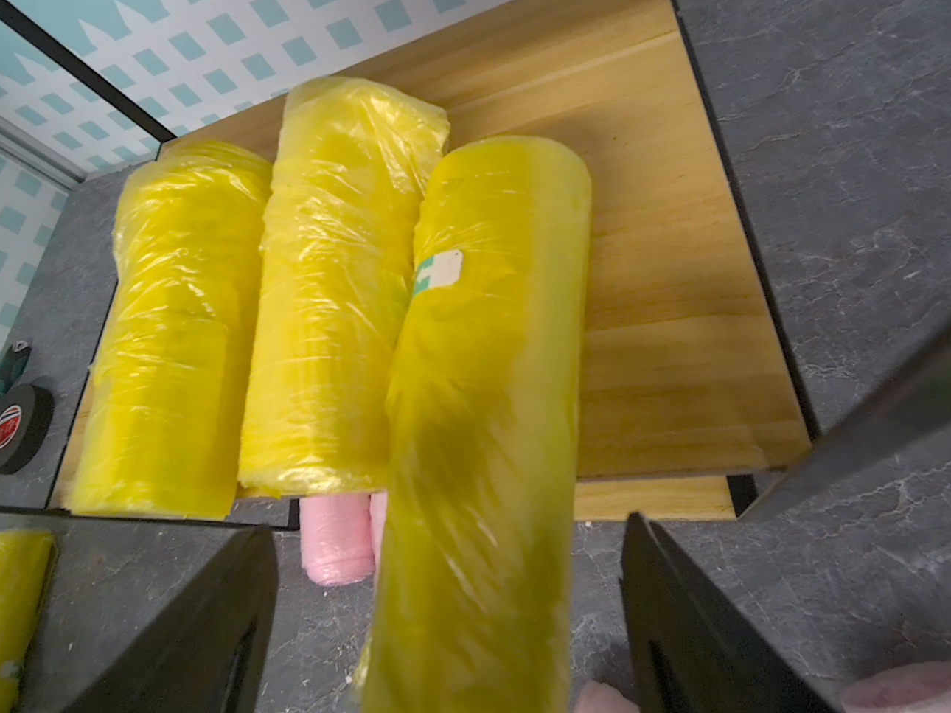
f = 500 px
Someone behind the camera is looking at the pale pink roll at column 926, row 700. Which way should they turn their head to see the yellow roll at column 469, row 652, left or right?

left

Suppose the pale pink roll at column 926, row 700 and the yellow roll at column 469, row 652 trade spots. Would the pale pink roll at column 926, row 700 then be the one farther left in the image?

yes

